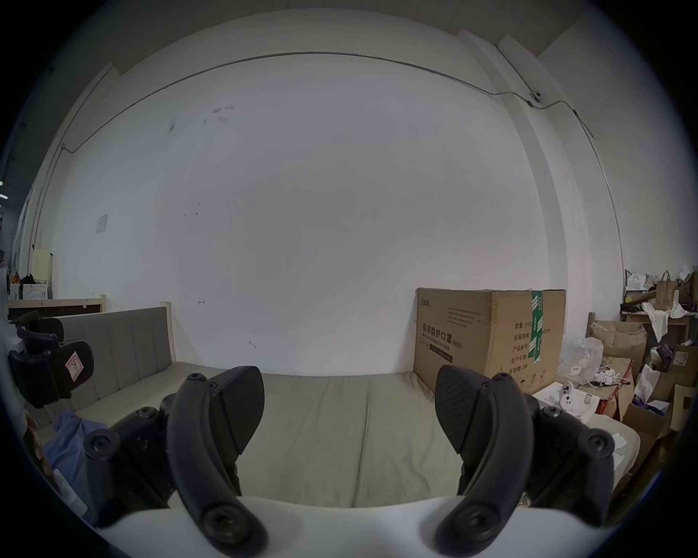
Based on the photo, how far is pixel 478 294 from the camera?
610 millimetres

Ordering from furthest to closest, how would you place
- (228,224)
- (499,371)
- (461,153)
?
1. (461,153)
2. (228,224)
3. (499,371)

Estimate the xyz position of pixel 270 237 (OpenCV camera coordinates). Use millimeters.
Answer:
(-432, -229, 1068)

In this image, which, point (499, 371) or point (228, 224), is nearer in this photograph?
point (499, 371)

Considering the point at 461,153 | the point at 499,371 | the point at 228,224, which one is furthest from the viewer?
the point at 461,153

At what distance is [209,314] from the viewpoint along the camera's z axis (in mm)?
1010

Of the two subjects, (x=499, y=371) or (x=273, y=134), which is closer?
(x=499, y=371)

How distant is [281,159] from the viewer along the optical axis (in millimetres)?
1087

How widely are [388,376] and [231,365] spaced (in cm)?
91.1

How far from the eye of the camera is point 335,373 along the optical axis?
1078 mm

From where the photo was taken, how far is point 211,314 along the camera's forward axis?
3.317ft

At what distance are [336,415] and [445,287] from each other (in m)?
0.927

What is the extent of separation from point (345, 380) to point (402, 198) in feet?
3.564

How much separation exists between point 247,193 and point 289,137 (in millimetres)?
462

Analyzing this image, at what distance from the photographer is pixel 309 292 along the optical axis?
1.084 m

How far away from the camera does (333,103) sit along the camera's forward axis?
1.136 metres

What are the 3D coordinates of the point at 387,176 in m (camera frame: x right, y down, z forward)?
(0.237, -0.631, 1.151)

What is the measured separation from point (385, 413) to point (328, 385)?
355mm

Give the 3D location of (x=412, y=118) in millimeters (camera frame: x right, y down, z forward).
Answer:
(470, -1181, 1173)

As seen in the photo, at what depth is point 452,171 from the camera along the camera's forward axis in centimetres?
118.3

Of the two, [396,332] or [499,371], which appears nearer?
[499,371]

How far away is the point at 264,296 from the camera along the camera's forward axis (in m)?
1.054

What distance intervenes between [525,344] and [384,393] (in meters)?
0.644
